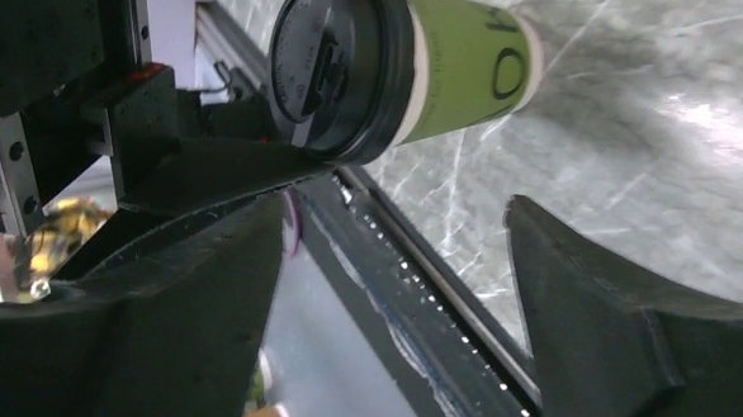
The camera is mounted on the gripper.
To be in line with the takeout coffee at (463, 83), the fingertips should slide 2.6 cm to the right.
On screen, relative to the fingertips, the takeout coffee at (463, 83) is higher.
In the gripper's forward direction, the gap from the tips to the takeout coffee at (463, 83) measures 8.3 cm.
